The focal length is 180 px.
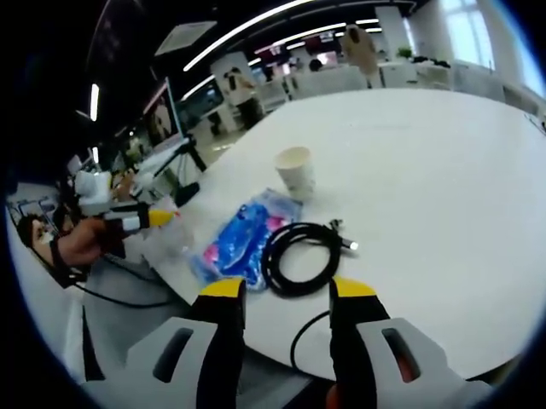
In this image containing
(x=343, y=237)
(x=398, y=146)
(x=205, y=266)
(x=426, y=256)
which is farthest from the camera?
(x=398, y=146)

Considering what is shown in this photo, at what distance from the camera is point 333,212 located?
10.93 inches

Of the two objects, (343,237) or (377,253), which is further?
(343,237)

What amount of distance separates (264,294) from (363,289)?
0.534 feet

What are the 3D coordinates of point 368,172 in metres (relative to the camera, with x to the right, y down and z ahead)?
(0.166, -0.052, 0.317)

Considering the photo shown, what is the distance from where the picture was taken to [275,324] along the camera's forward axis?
179mm

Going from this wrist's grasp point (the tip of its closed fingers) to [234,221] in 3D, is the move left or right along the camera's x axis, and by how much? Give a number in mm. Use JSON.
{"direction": "left", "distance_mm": 93}

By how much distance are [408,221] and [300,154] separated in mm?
200

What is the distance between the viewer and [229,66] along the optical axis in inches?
124.41

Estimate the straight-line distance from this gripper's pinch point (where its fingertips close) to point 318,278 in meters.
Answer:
0.085

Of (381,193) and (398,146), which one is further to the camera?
(398,146)

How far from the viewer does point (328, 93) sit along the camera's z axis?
1.013 metres

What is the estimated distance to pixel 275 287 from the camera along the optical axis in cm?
20.8

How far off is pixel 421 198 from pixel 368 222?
10.3 centimetres

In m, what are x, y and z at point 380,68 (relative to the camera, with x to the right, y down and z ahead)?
(1.541, -2.039, 1.934)

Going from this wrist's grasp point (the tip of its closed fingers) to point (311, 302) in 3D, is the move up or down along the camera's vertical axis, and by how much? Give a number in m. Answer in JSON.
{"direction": "down", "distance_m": 0.066}

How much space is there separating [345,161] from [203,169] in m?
0.609

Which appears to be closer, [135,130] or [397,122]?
[397,122]

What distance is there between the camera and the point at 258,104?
3.017 meters

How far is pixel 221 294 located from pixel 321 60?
11.902 ft

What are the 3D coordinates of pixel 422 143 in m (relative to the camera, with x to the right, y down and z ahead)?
(0.332, -0.133, 0.316)

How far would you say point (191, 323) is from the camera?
57 millimetres

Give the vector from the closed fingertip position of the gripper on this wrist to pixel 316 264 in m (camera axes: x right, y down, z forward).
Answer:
(0.034, 0.029, 0.095)

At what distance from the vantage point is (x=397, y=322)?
5.2cm

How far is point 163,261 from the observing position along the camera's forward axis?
338 mm

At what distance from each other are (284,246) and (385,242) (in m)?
0.139

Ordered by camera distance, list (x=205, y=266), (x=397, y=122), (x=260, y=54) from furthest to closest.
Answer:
(x=260, y=54) → (x=397, y=122) → (x=205, y=266)
